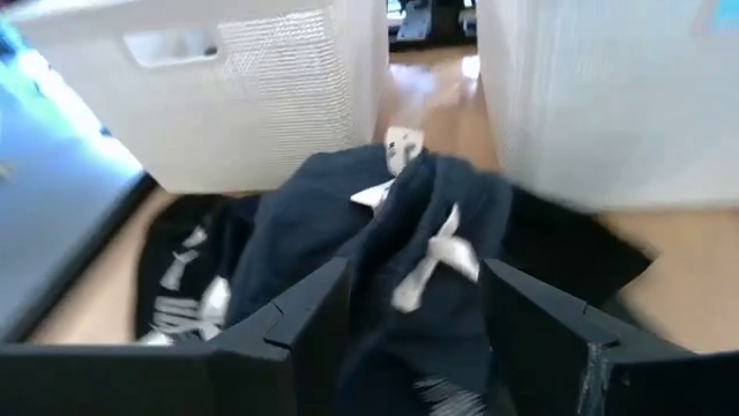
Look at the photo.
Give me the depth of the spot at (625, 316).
It's 27.0 cm away.

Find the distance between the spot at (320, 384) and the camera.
Approximately 7.4 cm.

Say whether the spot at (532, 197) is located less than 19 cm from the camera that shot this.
no

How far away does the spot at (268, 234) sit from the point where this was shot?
19.8 cm or so.

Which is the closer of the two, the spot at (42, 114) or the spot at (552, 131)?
The spot at (552, 131).

